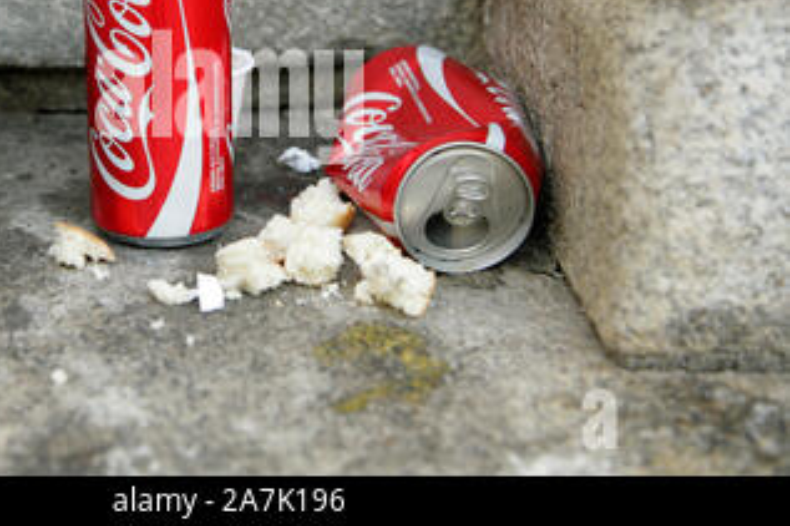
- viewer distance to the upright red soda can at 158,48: 719 mm
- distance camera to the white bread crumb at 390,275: 703 mm
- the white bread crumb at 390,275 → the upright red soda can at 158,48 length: 123 mm
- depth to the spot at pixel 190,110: 732 mm
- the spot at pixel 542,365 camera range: 670 mm
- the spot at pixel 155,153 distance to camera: 734 mm
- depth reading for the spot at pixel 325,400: 652 mm
